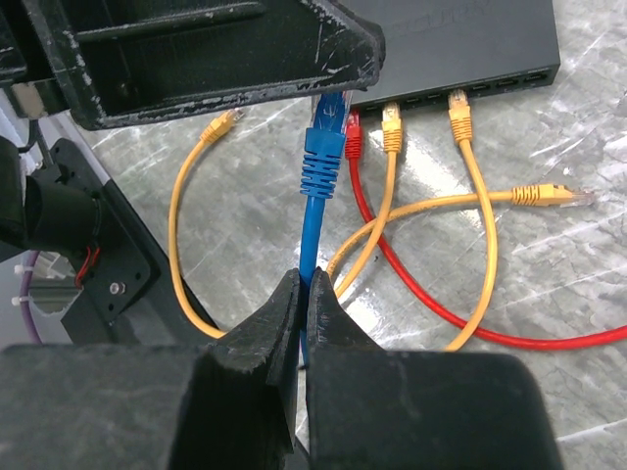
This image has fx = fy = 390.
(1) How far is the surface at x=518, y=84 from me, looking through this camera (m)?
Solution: ~0.245 m
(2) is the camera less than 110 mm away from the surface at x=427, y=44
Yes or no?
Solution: no
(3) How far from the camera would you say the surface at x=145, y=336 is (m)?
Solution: ~0.331 m
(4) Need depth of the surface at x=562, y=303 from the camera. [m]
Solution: ~0.228 m
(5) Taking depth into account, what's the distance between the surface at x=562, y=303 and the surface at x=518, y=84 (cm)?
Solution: ~13.9 cm
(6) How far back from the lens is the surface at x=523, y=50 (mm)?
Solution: ~233 mm
